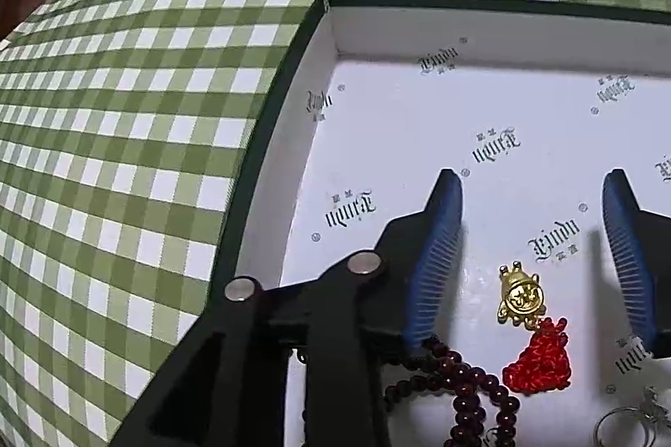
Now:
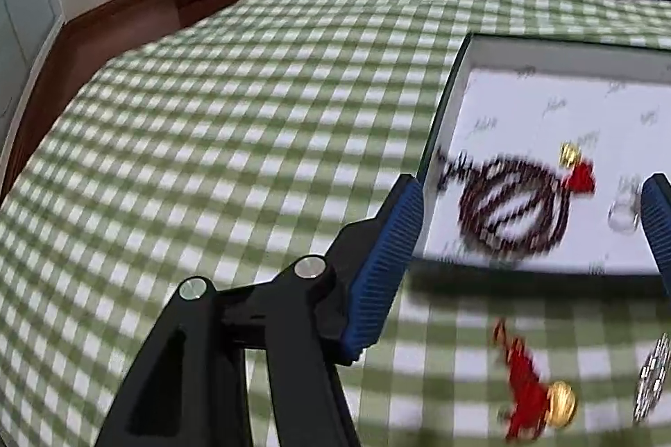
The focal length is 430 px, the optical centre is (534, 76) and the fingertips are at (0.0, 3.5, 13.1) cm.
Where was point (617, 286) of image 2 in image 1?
out of view
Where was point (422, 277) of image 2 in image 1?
out of view
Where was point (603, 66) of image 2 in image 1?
[590, 50]
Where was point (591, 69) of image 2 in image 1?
[568, 57]
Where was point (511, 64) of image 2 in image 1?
[410, 50]
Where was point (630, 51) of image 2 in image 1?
[640, 21]
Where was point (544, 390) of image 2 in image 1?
out of view
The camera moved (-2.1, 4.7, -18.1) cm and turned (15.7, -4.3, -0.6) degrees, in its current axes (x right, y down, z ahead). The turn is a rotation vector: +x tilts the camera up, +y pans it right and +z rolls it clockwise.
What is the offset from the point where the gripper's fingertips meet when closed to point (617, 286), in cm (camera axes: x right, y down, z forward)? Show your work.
In image 1: out of view, so can't triangulate
Depth by eye ≈ 18.4 cm
Right of the camera ≈ 3.9 cm
Down from the camera ≈ 10.0 cm
From the fingertips = (right, down, depth) − fingertips = (3.9, 10.0, 18.4) − (0.0, 3.5, 13.1) = (3.9, 6.5, 5.3) cm
Between the fingers? no
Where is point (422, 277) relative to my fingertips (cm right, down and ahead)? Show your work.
In image 1: out of view, so can't triangulate
Depth by eye ≈ 19.3 cm
Right of the camera ≈ -5.6 cm
Down from the camera ≈ 10.1 cm
From the fingertips = (right, down, depth) − fingertips = (-5.6, 10.1, 19.3) − (0.0, 3.5, 13.1) = (-5.6, 6.6, 6.2) cm
Between the fingers? no
